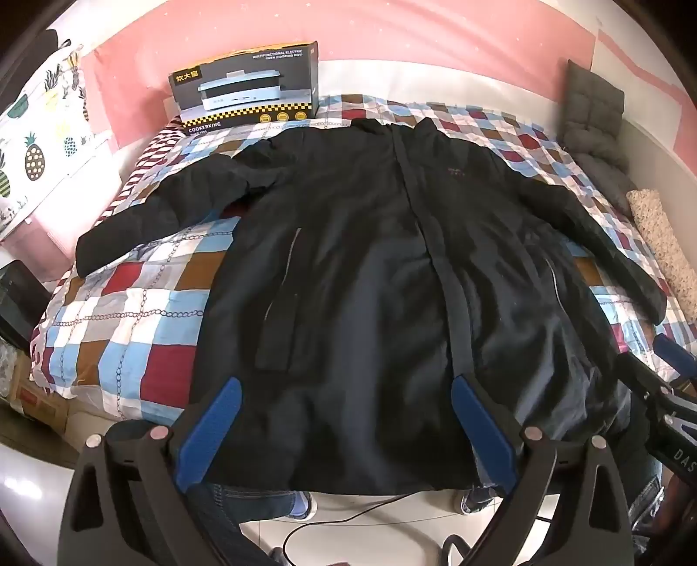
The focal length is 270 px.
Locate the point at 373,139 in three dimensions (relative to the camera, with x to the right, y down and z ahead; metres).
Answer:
(0.059, -0.330, 0.477)

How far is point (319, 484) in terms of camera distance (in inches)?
6.89

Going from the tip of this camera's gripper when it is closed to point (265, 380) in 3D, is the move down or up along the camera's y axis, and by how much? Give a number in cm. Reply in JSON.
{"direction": "down", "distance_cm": 3.1}

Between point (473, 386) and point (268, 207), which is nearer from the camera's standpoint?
point (473, 386)

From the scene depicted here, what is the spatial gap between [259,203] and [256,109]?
1.651 ft

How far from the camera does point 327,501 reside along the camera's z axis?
0.491 meters

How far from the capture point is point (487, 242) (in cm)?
29.9

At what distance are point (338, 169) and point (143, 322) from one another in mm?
376

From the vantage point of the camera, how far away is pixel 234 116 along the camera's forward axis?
602 mm

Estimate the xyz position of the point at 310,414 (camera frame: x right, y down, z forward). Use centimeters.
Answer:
(-2.6, 8.8, 19.0)

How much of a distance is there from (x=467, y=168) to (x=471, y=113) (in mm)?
527

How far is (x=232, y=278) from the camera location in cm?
26.2

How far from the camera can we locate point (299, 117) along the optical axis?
0.629 metres

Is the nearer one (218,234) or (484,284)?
(484,284)

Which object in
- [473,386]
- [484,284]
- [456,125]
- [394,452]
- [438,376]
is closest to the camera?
[473,386]

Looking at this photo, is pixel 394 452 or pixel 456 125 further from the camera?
pixel 456 125

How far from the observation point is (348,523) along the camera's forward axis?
1.511 feet

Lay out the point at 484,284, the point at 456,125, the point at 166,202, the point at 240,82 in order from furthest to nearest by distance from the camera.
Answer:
the point at 456,125
the point at 240,82
the point at 166,202
the point at 484,284

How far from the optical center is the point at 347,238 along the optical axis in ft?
0.948

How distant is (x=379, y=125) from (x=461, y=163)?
19.5 cm

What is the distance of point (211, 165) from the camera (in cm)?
37.6

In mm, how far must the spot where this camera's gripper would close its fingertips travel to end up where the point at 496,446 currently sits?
82

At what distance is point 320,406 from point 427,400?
8.6 centimetres

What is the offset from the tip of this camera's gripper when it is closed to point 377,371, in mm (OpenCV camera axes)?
(28, 24, 86)

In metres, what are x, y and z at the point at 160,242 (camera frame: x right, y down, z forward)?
(-0.294, -0.091, 0.349)

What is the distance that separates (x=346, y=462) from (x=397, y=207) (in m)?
0.310

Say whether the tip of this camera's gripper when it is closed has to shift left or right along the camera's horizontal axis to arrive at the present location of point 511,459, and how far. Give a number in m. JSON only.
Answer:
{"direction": "right", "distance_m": 0.048}
